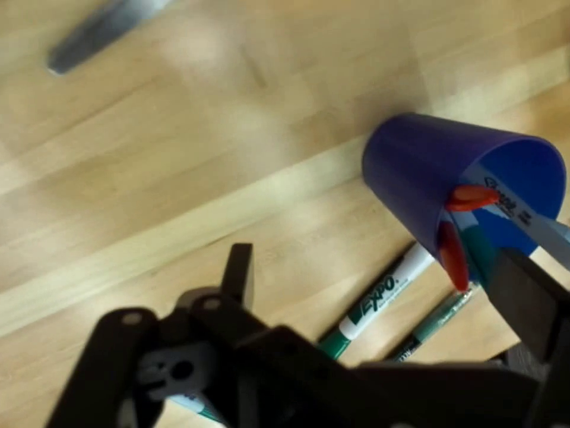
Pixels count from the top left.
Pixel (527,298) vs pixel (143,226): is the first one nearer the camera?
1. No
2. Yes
2.
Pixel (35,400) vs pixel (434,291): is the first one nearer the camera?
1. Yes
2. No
1.
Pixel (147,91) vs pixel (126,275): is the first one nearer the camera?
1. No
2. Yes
2.
